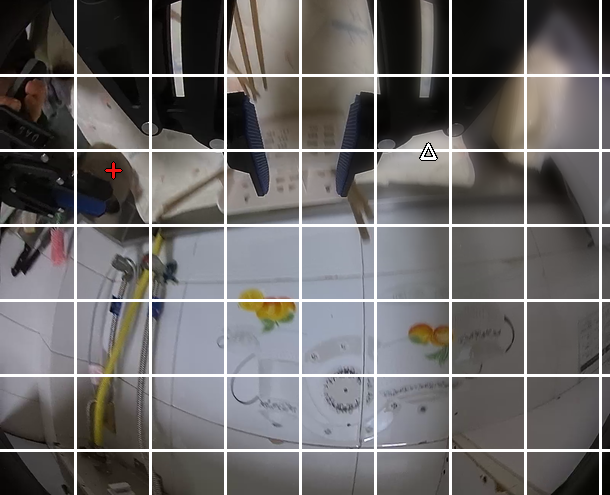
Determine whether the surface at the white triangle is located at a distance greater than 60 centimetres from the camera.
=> Nope
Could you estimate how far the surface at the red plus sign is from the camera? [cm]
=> 33.6 centimetres
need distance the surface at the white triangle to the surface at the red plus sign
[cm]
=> 57.9 centimetres
